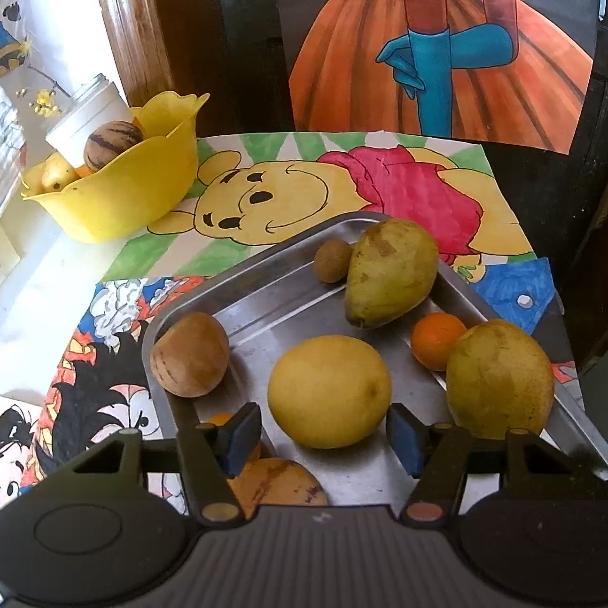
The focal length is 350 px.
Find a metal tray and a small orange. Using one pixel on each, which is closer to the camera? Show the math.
Metal tray: at (268, 302), depth ≈ 23.5 cm
Small orange: at (435, 333), depth ≈ 17.7 cm
Depths: 17.7 < 23.5
Closer to the camera: small orange
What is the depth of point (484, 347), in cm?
13.6
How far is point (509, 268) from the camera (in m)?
0.21
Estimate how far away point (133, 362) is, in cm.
21.6
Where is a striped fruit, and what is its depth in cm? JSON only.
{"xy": [112, 138], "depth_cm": 20.1}
